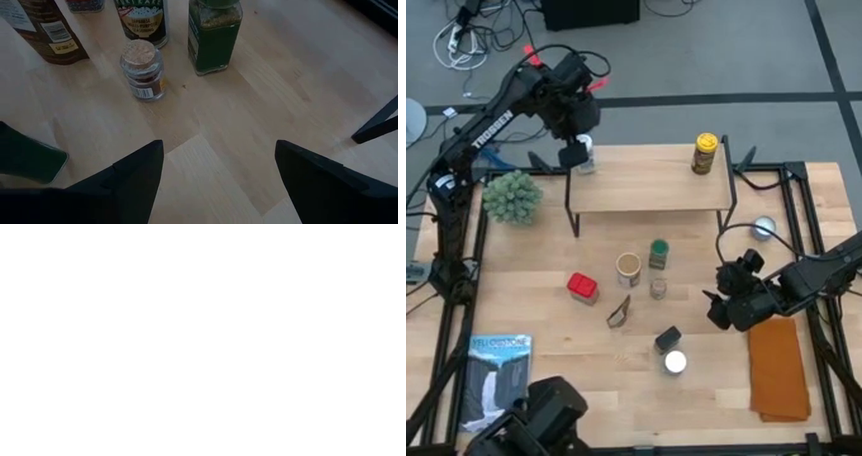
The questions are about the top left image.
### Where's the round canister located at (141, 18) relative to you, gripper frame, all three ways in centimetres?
8 cm to the left, 7 cm up and 14 cm forward

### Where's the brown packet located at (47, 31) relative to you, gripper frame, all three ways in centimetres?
17 cm to the left, 6 cm up and 12 cm forward

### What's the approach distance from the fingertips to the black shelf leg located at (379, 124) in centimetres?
roughly 9 cm

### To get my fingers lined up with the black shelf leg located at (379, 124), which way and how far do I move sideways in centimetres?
17 cm to the right

